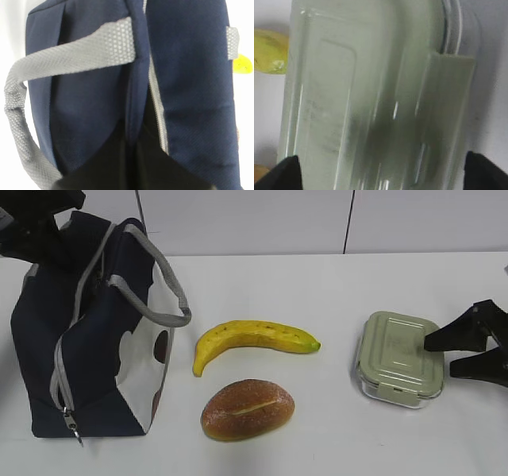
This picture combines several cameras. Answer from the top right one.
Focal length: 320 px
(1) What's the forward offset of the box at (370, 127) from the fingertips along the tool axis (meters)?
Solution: 0.008 meters in the pointing direction.
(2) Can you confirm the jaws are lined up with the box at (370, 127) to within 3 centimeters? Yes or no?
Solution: Yes
